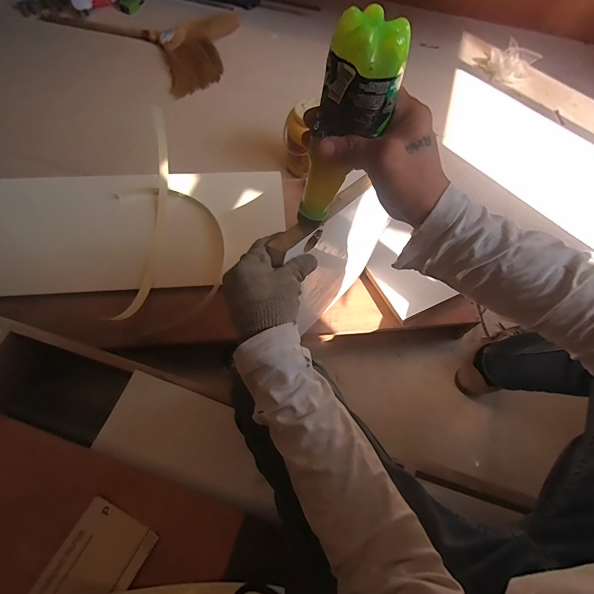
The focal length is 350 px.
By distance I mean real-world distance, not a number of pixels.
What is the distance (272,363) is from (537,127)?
66.29 inches

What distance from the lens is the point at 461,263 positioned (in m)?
0.31

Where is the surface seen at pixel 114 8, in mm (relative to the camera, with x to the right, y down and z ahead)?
(-752, -1192, 1451)

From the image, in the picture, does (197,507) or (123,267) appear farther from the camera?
(123,267)

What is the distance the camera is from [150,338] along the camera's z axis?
78.1 centimetres

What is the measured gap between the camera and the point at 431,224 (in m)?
0.30

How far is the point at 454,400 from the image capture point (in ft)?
3.01

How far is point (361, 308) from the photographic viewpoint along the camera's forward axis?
0.86 meters

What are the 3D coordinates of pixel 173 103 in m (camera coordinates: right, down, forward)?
(-0.442, -0.693, 1.255)

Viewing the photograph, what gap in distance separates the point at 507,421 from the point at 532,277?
29.33 inches

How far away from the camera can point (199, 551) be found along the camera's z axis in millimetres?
454

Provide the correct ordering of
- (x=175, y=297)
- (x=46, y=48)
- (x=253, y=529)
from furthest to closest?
(x=46, y=48) > (x=175, y=297) > (x=253, y=529)

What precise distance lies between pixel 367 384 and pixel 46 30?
1.83 metres

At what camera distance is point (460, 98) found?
152.3 cm

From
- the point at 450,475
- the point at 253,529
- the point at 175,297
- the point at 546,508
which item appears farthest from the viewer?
the point at 175,297

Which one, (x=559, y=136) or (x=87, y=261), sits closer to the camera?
(x=87, y=261)

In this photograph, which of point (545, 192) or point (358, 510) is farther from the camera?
point (545, 192)

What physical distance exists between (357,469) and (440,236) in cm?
21.8

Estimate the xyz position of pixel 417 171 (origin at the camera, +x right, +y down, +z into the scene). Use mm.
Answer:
(96, -100, 279)

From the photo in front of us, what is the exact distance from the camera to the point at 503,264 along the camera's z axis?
0.30 meters

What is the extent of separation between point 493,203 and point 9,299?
4.738 ft

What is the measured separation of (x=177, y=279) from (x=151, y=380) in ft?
1.00

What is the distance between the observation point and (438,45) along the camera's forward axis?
158.4 centimetres
